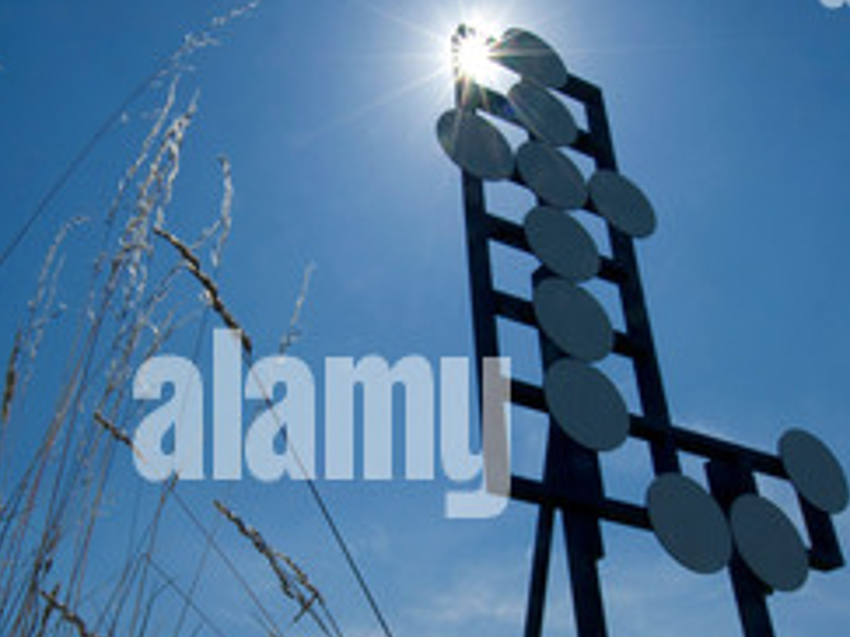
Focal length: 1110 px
Prompt: Checking: how far is the circular metal disc at [690, 523] from the metal sculpture at [683, 533] in cm? Just the number.
Response: 5

Prompt: In this photo, does point [568, 439] lie less than 100 centimetres from the point the shot was taken from? Return a boolean.
Response: false

Prompt: Judging by depth only, is the circular metal disc at [690, 523] nearer to the viewer than point [795, 456]? Return a boolean.
Response: true

Prompt: What's the 3D distance point [568, 439] to point [795, 456] in cm? Just the number.
Response: 100

Prompt: Give me the depth of the metal sculpture. Report lengths in cm. Just the number.
Response: 294

